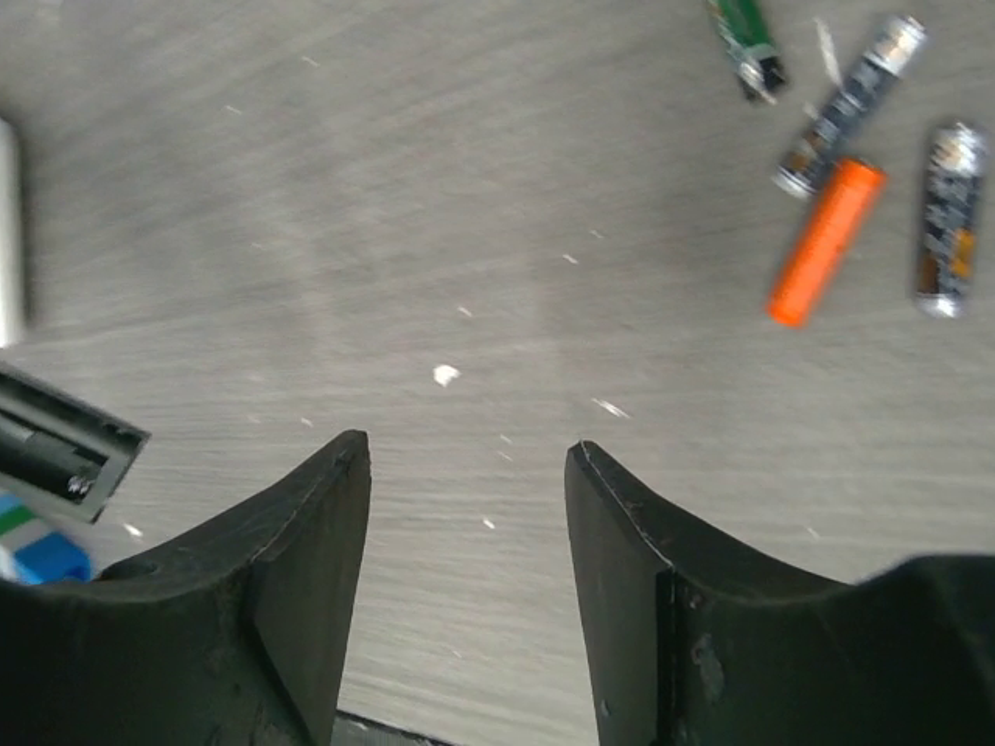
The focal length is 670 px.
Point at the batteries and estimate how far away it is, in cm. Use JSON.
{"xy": [827, 241], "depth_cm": 16.6}
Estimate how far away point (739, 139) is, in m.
0.18
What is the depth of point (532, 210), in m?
0.21
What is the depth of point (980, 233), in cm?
15.7
